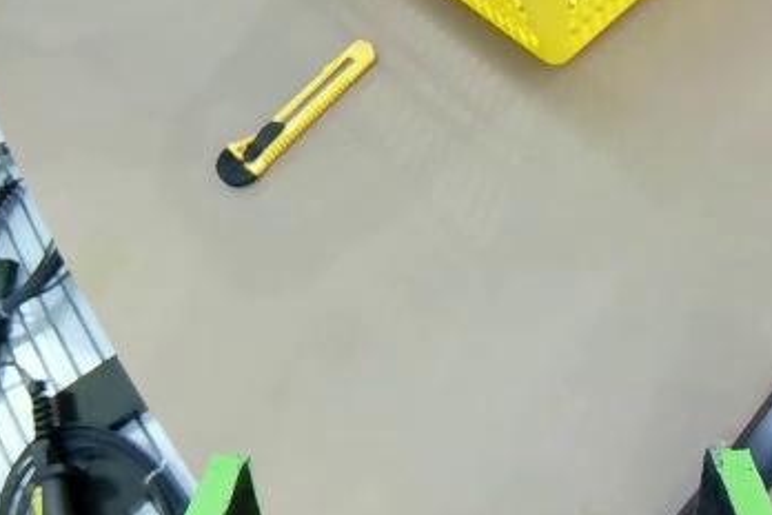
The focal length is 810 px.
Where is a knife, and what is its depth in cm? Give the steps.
Location: (296, 112)
Opposite edges: (221, 180), (376, 53)
Size in pixels = √((376 - 221)² + (180 - 53)²) = 200 px
Real size ≈ 14.4 cm
Depth = focal length · real size / size in pixels = 810 · 14.4 / 200 = 58.3 cm
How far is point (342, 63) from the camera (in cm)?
57.7
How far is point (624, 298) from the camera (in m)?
0.477
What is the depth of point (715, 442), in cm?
43.3
